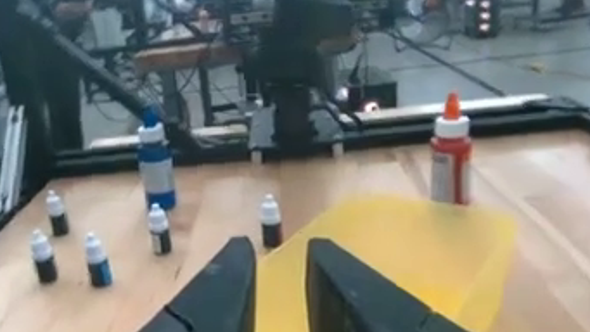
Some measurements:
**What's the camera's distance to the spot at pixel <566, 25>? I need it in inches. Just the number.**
193.3

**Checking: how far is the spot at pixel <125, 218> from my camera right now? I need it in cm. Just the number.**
61.4

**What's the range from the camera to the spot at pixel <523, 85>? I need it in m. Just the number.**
3.840

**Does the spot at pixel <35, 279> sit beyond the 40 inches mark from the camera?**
no

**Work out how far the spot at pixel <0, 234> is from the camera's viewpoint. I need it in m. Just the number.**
0.602

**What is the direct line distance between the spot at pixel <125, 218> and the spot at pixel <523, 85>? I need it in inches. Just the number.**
144.7

